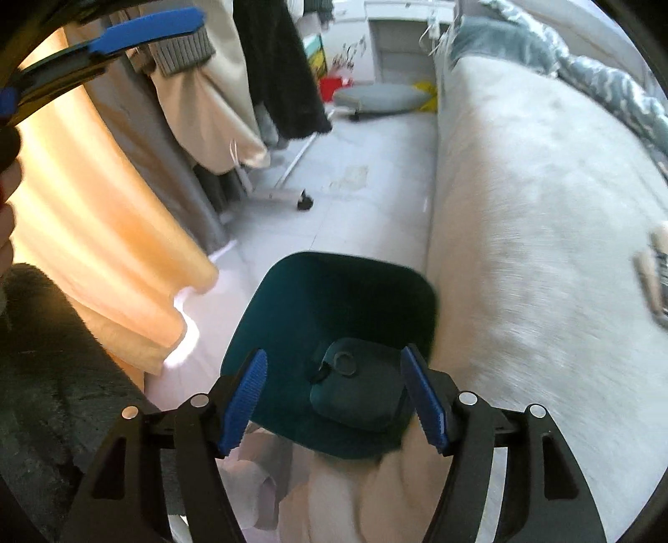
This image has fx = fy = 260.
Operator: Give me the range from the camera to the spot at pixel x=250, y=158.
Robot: about 46.8 cm
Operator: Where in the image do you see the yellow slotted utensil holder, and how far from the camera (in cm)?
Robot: not in frame
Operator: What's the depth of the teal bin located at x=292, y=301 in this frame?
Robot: about 38.3 cm
